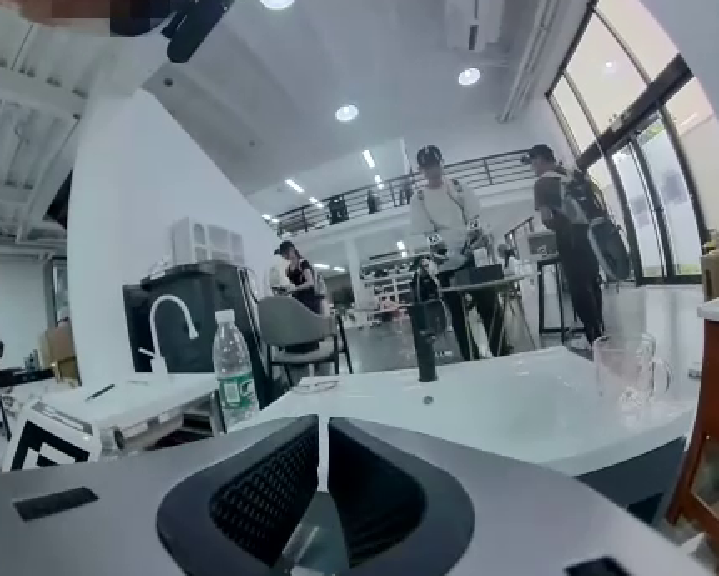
[request] Let me know the depth of pixel (232, 151). Answer in feet.
[reply] 17.4 feet
[request] Where in the image can you see the bottle?
[reply] (234, 368)
[request] Checking: how far is pixel (299, 176) from my camera right now, in feet?
[reply] 20.4 feet
